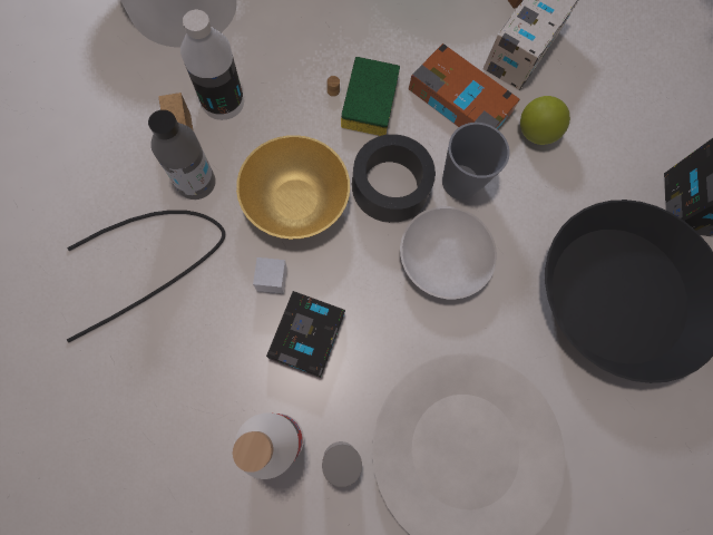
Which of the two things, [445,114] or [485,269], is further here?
[445,114]

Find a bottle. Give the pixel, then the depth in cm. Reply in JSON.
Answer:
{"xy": [261, 448], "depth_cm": 40.4}

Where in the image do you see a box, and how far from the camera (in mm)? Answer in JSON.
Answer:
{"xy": [461, 90], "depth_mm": 735}

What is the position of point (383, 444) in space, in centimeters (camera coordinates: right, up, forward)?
(3.2, -21.0, 61.3)

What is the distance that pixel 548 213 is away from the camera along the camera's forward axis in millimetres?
727

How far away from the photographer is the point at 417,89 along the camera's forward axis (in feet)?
2.48

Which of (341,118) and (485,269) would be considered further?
(341,118)

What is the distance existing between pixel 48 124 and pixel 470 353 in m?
0.66

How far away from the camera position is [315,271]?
2.251ft

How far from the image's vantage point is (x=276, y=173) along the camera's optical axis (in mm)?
712

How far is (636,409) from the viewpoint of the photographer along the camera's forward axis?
25.86 inches

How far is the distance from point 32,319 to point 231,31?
495 mm

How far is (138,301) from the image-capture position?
0.66 metres

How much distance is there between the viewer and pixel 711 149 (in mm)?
658

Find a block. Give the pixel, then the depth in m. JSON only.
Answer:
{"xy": [270, 275], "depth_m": 0.645}

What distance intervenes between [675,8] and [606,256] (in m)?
0.46

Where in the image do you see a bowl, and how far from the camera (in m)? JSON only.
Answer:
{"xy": [448, 252], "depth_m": 0.699}

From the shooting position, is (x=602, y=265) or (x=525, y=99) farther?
(x=525, y=99)

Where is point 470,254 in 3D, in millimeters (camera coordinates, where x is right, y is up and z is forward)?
(155, 17, 699)

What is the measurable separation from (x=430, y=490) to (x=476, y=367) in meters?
0.16

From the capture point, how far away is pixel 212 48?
62.2 centimetres
